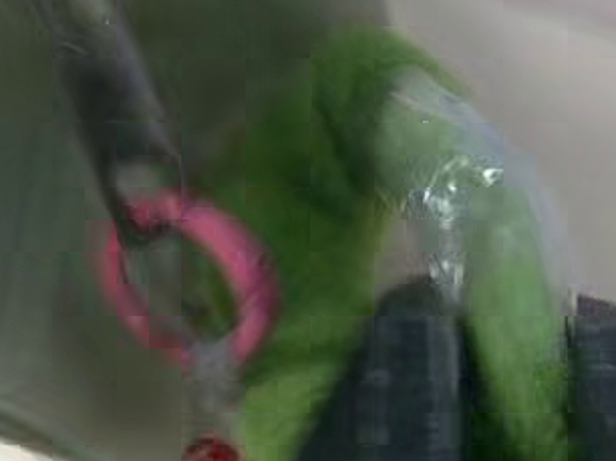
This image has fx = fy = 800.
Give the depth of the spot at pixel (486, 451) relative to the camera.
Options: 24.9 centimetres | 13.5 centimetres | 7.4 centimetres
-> 7.4 centimetres
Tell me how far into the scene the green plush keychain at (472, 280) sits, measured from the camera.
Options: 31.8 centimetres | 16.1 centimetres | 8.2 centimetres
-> 8.2 centimetres
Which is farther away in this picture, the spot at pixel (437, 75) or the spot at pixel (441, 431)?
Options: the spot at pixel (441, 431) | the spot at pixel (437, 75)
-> the spot at pixel (437, 75)
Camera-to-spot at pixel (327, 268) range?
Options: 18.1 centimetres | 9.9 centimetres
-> 9.9 centimetres
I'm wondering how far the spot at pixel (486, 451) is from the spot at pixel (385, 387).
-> 1.3 centimetres.
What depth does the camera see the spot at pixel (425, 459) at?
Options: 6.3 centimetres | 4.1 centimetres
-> 6.3 centimetres
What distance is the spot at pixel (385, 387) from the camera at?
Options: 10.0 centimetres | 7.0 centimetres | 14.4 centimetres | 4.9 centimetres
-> 7.0 centimetres
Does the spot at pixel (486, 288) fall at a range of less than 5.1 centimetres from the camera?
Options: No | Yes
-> No
